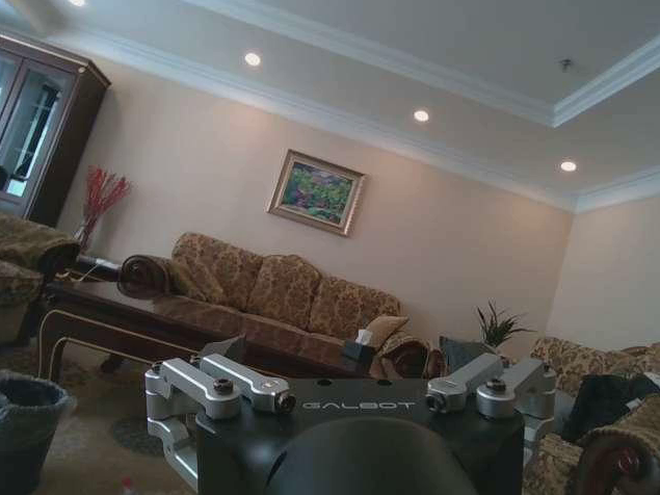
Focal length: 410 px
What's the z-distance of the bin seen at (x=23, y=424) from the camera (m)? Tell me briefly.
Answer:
Estimated at 1.09 metres.
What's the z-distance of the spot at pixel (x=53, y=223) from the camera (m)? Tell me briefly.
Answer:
Estimated at 3.58 metres.
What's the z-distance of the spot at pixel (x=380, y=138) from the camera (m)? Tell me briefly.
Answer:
Estimated at 4.12 metres.
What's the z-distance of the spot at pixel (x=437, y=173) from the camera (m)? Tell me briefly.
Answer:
Estimated at 4.16 metres.
